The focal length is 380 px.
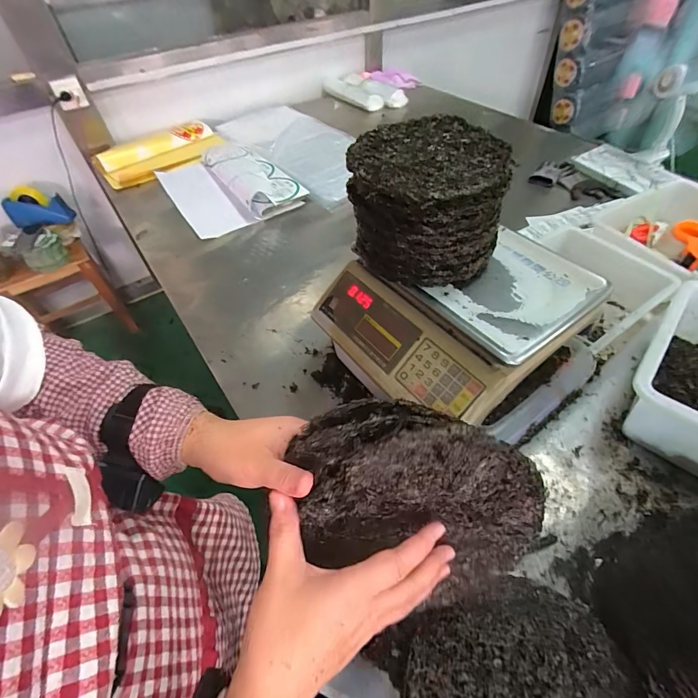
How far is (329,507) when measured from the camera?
289 mm

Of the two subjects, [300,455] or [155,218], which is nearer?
[300,455]

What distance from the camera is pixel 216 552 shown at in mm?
473

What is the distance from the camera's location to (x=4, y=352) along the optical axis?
0.971 feet

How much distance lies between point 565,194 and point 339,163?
0.789 m

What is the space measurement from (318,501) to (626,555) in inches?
13.65

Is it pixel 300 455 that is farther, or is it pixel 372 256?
pixel 372 256

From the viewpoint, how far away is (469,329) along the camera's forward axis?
49.4 centimetres

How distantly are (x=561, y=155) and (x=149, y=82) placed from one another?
1.693 meters

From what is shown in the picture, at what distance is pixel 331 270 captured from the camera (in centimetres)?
100.5

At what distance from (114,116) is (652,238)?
186.4 centimetres

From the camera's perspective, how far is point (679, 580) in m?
0.302

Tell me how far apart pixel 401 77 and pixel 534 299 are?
1958 mm

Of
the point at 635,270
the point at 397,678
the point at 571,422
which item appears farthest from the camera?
the point at 635,270

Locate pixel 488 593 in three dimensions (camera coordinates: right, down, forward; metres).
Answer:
(0.143, 0.249, 0.383)

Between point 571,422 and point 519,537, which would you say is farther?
point 571,422

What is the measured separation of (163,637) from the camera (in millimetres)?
306

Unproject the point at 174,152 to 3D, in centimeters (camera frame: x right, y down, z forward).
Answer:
(-67.0, -75.6, 150.3)

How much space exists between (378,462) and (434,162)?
16.01 inches

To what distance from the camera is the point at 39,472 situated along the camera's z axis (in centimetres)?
23.0

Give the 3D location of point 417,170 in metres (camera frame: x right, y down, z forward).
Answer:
(0.089, -0.229, 0.494)

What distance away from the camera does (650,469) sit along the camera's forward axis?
49.3 centimetres

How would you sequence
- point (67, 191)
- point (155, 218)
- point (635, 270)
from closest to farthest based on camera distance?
point (635, 270)
point (155, 218)
point (67, 191)
